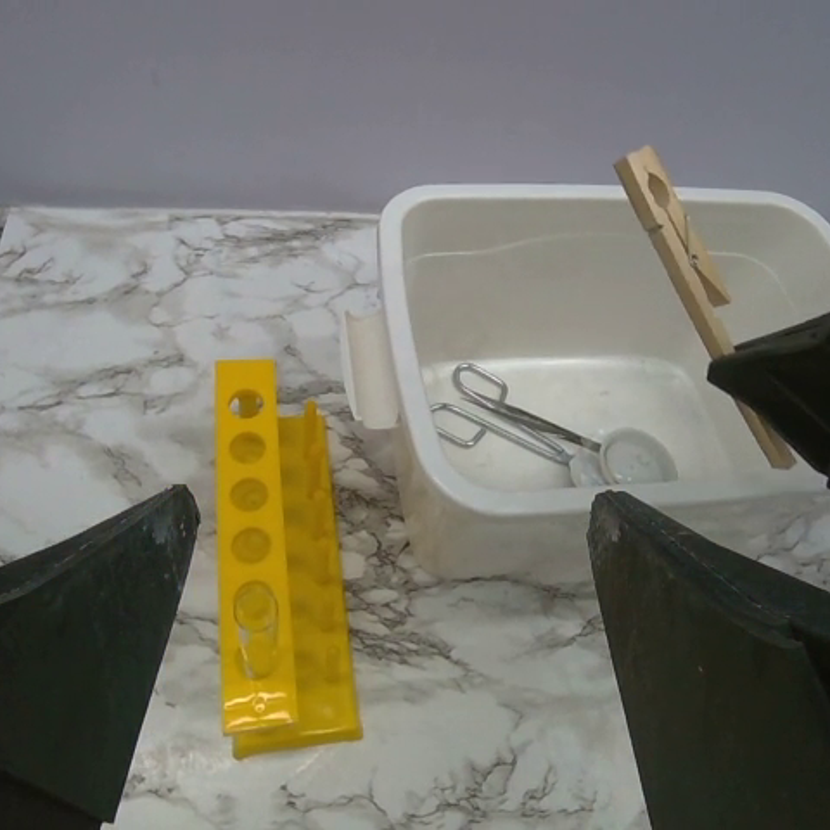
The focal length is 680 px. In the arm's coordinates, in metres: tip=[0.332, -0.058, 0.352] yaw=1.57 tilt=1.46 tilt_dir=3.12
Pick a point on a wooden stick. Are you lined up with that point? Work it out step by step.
Wooden stick: pixel (657, 208)
Spot straight below the gripper: (327, 737)
Gap right in the image ≈ 0.133 m
Gap up in the image ≈ 0.202 m
Image right, in the arm's axes = (cos(yaw), sin(yaw)) = (cos(1.57), sin(1.57)) = (0.001, 1.000)
Image up, in the arm's axes = (-sin(yaw), cos(yaw)) = (-1.000, 0.001)
Move = gap right · image right + gap up · image up = 0.133 · (0.001, 1.000) + 0.202 · (-1.000, 0.001) = (-0.202, 0.133) m
Target = tip + move = (0.332, -0.058) + (-0.202, 0.133) = (0.130, 0.075) m
Distance to move = √((-0.202)² + 0.133²) = 0.242 m
Lined up (within 0.02 m)? 0.242 ≥ 0.02, so no
